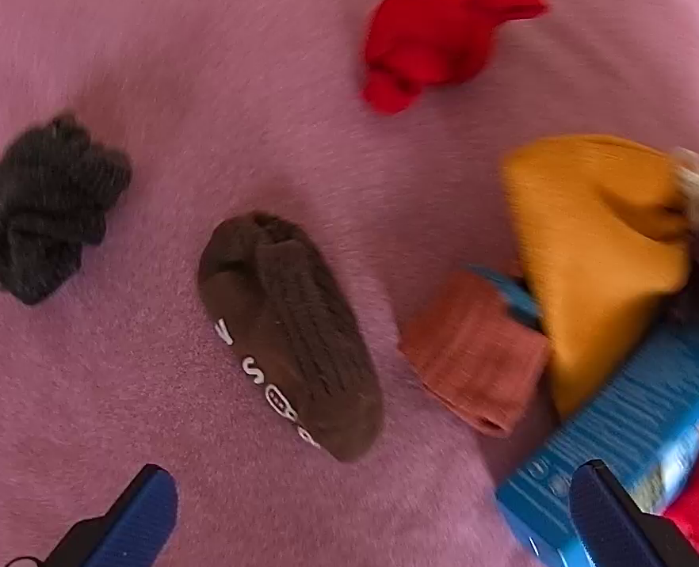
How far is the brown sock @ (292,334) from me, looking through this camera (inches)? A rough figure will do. 6 inches or so.
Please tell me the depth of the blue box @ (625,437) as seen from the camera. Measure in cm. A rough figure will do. The blue box @ (625,437) sits about 16 centimeters away.
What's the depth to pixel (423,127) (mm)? The camera is 208 millimeters from pixel (423,127).
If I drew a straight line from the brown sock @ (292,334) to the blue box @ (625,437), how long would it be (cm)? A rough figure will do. Looks like 14 centimeters.
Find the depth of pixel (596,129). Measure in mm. I'd say 224 millimeters.
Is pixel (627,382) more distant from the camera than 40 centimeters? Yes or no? No.
